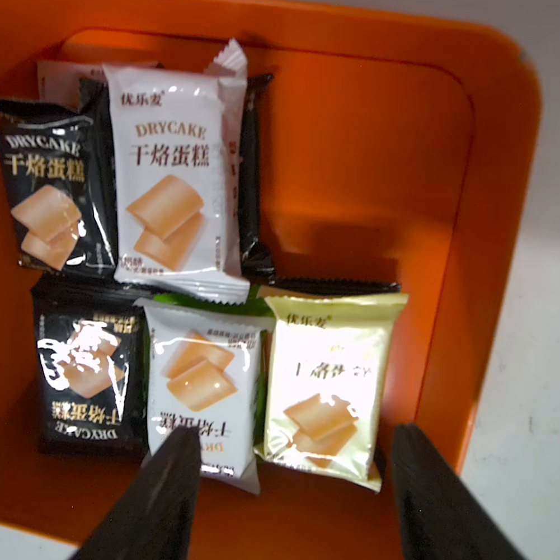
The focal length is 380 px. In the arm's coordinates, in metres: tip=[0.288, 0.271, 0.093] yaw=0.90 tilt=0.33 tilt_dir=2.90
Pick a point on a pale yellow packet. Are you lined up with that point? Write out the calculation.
Pale yellow packet: at (326, 386)
Spot straight below the gripper: (311, 350)
Gap right in the picture ≈ 0.006 m
Gap up in the picture ≈ -0.013 m
Picture right, in the arm's axes = (cos(yaw), sin(yaw)) = (cos(0.90), sin(0.90)) = (0.622, 0.783)
Picture up, in the arm's axes = (-sin(yaw), cos(yaw)) = (-0.783, 0.622)
Move = gap right · picture right + gap up · picture up = 0.006 · (0.622, 0.783) + (-0.013) · (-0.783, 0.622) = (0.014, -0.003) m
Target = tip + move = (0.288, 0.271) + (0.014, -0.003) = (0.302, 0.268) m
Distance to move = √(0.014² + (-0.003)²) = 0.014 m
Lined up (within 0.02 m)? 0.014 < 0.02, so yes
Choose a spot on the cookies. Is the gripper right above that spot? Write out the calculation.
Cookies: at (172, 177)
Spot straight below the gripper: (311, 350)
Gap right in the picture ≈ -0.052 m
Gap up in the picture ≈ 0.061 m
Picture right, in the arm's axes = (cos(yaw), sin(yaw)) = (cos(0.90), sin(0.90)) = (0.622, 0.783)
Picture up, in the arm's axes = (-sin(yaw), cos(yaw)) = (-0.783, 0.622)
Move = gap right · picture right + gap up · picture up = -0.052 · (0.622, 0.783) + 0.061 · (-0.783, 0.622) = (-0.080, -0.003) m
Target = tip + move = (0.288, 0.271) + (-0.080, -0.003) = (0.208, 0.268) m
Distance to move = √((-0.080)² + (-0.003)²) = 0.080 m
Lined up (within 0.02 m)? 0.080 ≥ 0.02, so no
